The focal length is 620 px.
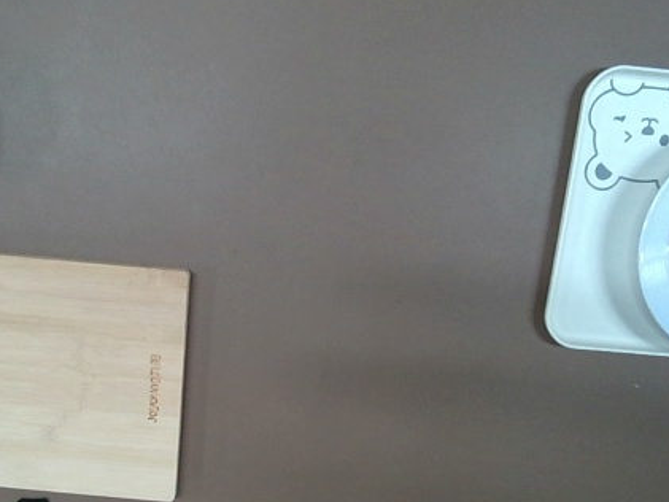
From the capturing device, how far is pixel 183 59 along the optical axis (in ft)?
1.857

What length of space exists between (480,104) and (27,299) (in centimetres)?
46.4

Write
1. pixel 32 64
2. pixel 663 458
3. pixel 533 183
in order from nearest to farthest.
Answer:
pixel 32 64, pixel 533 183, pixel 663 458

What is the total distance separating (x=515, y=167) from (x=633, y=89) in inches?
4.96

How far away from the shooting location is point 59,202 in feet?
1.853

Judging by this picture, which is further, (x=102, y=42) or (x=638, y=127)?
(x=638, y=127)

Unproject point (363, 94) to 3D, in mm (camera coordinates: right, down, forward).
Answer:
(25, -143, 587)

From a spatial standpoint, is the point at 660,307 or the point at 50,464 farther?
the point at 660,307

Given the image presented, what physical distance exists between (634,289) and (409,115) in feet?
0.921

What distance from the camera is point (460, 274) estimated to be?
613 millimetres

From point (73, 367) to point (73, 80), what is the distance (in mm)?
270

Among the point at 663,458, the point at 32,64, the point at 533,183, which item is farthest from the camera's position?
the point at 663,458

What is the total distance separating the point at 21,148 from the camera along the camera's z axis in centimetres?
55.7

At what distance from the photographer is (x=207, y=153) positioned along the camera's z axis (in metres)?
0.576

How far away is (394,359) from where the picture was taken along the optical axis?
0.615 m

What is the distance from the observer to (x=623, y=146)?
2.022 ft

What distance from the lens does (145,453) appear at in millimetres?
585

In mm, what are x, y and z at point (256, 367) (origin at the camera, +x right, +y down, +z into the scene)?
(-78, 116, 600)

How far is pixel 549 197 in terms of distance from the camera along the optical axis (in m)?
0.616

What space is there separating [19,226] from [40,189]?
1.60 inches

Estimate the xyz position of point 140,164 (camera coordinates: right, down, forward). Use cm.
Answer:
(-18.2, -8.1, 57.0)

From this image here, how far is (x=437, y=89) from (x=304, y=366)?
0.290 m
